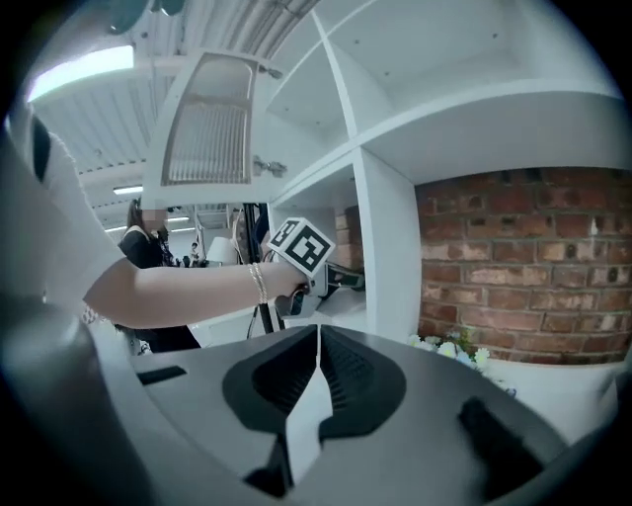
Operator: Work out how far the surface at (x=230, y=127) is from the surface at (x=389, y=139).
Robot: ~41.3 centimeters
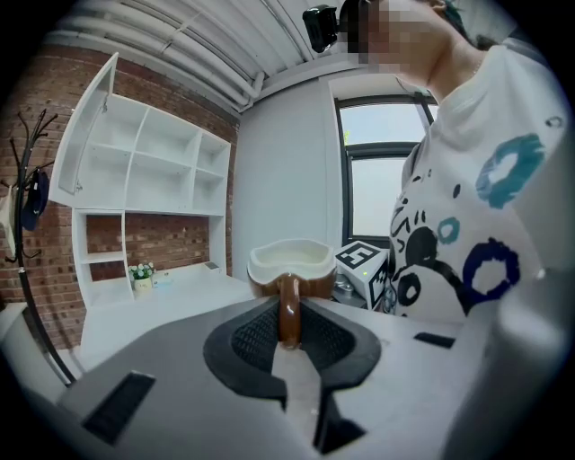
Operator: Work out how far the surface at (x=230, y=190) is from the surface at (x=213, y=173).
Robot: ~54.3 centimeters
